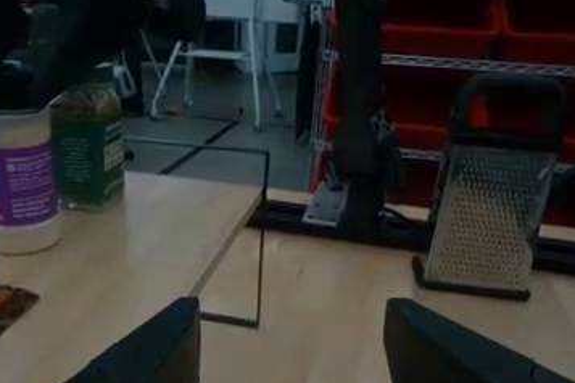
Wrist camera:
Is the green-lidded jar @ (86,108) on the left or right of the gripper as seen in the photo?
left
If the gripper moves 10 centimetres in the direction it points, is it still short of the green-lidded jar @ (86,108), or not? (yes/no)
yes
